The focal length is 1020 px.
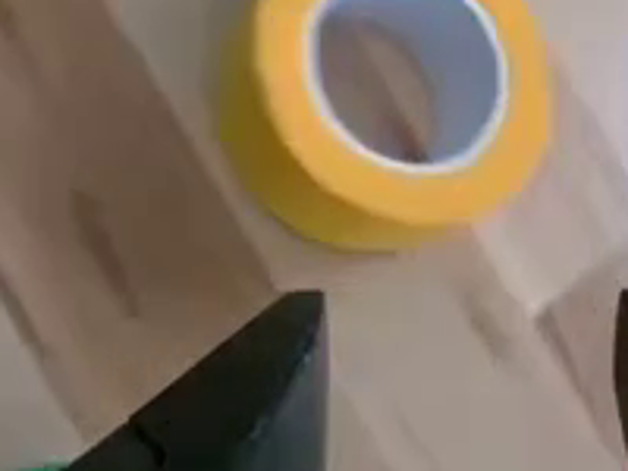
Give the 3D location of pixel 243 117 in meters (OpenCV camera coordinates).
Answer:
(-0.012, -0.021, 0.184)

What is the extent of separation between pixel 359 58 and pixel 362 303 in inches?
2.02

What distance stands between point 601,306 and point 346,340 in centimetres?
6.2

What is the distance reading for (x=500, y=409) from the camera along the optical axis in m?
0.21

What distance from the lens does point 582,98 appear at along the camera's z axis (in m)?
0.23

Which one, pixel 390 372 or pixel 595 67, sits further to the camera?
pixel 595 67

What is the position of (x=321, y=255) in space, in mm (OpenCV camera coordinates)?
(2, 4, 198)

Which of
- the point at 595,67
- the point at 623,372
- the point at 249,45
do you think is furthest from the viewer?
the point at 595,67

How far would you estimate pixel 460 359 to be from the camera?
205mm

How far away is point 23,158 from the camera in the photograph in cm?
18.0

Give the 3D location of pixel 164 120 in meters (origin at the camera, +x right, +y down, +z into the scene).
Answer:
(-0.027, -0.022, 0.192)

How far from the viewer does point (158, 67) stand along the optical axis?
0.19 m

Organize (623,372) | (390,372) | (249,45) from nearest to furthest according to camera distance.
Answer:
(623,372) < (249,45) < (390,372)

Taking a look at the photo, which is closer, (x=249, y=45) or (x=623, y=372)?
(x=623, y=372)

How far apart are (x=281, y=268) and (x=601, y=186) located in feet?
0.27

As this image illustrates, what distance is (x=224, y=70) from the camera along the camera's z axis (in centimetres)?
19.1

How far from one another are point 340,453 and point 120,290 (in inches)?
1.97

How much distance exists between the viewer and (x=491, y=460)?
0.20 meters

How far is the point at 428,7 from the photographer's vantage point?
0.20 meters

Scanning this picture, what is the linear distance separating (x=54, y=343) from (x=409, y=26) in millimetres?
93

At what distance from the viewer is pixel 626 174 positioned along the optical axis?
23.3cm
